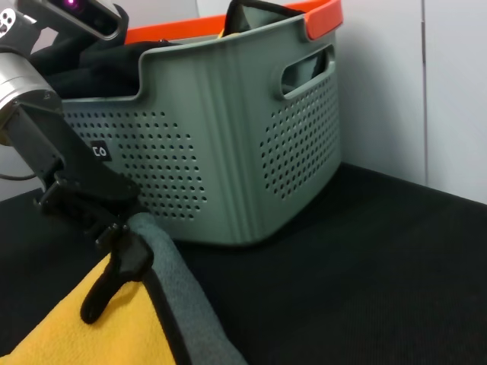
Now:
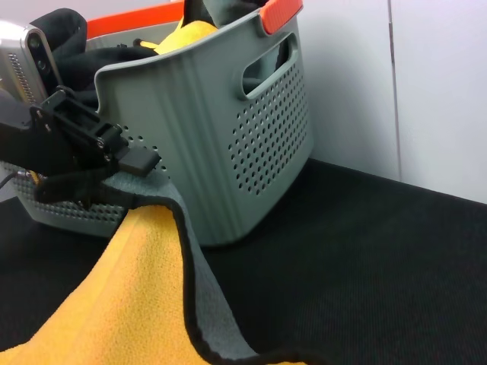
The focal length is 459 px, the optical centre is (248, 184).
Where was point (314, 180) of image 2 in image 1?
[340, 184]
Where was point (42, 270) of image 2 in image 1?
[64, 268]
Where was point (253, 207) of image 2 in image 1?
[277, 212]
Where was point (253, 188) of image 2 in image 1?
[279, 191]
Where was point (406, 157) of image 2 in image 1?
[436, 162]
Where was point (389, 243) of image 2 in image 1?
[418, 254]
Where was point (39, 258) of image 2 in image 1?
[62, 255]
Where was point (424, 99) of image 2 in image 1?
[457, 103]
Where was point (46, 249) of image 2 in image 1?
[68, 247]
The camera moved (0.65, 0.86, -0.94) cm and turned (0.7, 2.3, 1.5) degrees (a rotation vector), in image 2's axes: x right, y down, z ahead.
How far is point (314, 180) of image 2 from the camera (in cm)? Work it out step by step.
In image 1: (340, 184)
Lens distortion: small
Without the rotation = (340, 184) rotated by (-0.7, -2.3, -1.5) degrees = (321, 187)
Disparity in x = 321 - 314 = 7 px, too small to triangulate
Depth ≈ 55.5 cm
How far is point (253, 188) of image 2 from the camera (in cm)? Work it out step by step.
In image 1: (279, 191)
Lens distortion: small
Without the rotation = (279, 191) rotated by (-0.7, -2.3, -1.5) degrees = (261, 196)
Disparity in x = 261 - 253 = 8 px, too small to triangulate
Depth ≈ 45.2 cm
